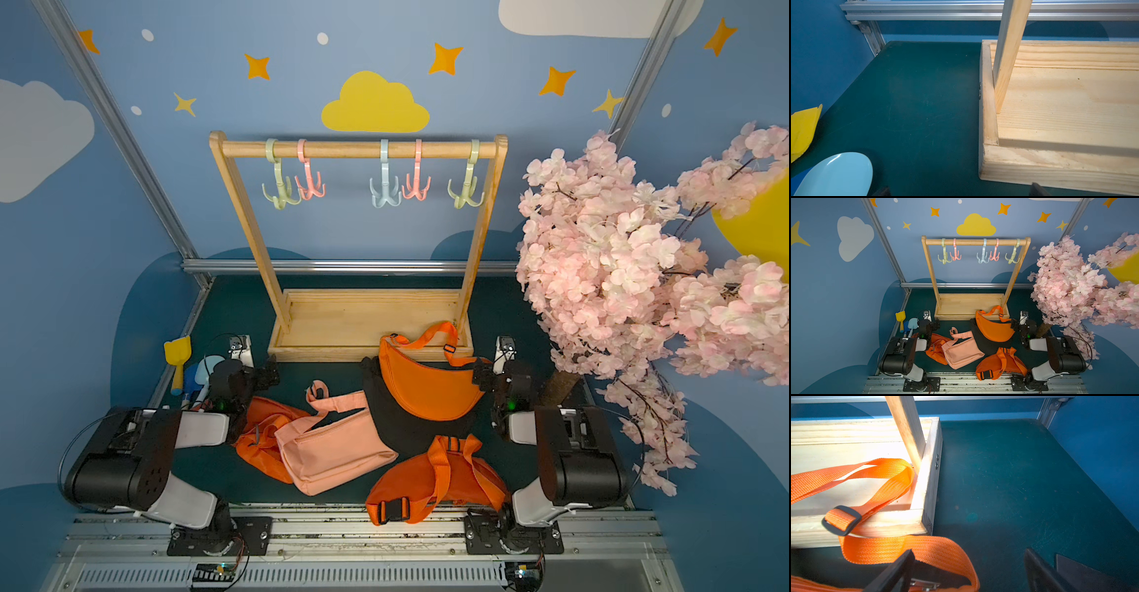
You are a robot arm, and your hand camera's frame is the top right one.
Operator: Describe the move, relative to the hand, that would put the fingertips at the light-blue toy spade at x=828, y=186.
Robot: 14.7 cm left, 5.5 cm down and 3.8 cm forward.
